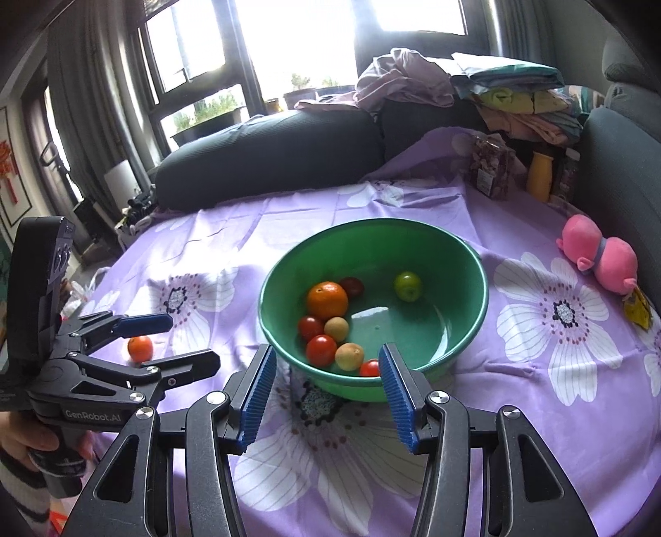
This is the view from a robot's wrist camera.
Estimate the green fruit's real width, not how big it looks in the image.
Approximately 3.3 centimeters.
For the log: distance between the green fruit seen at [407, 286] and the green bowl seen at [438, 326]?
Approximately 5.6 centimeters.
